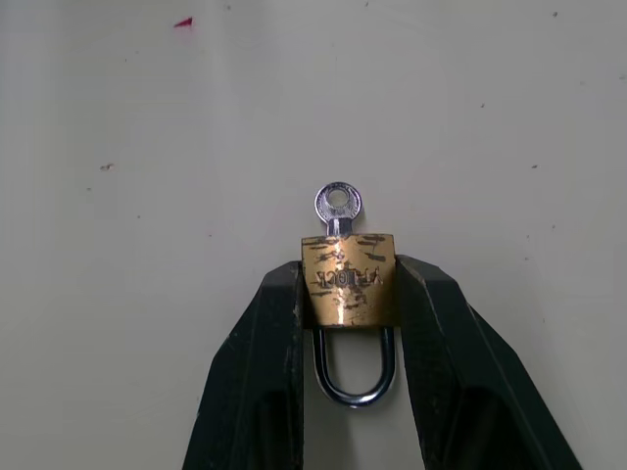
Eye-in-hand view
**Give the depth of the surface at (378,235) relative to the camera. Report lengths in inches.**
The depth is 3.8 in.

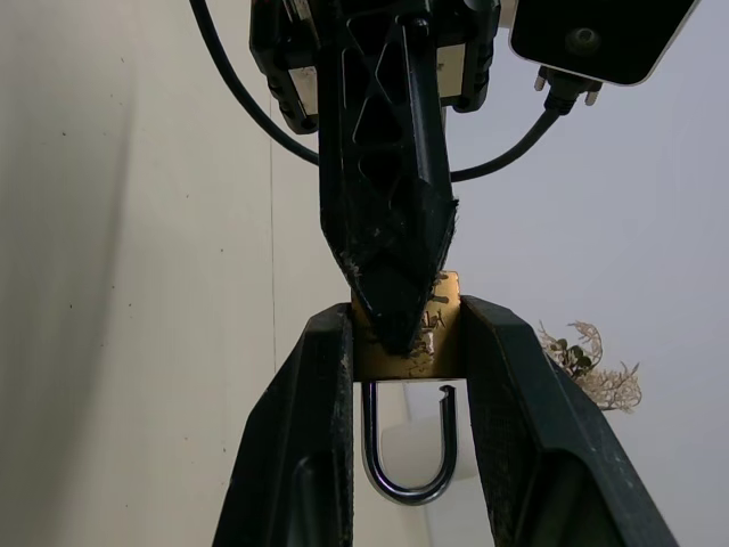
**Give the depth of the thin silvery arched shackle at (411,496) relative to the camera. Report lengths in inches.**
The depth is 4.1 in.

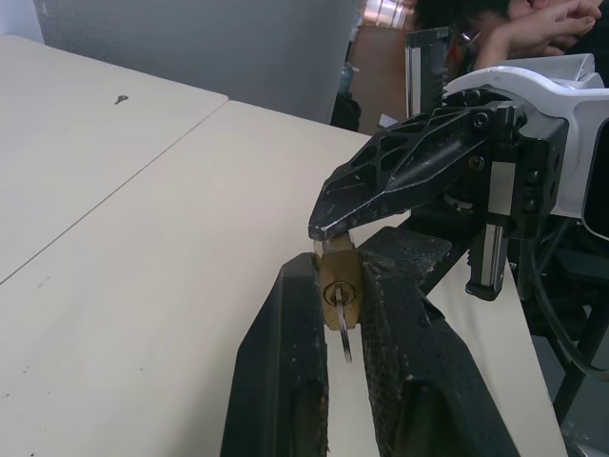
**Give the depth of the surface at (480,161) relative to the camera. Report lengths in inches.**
The depth is 5.2 in.

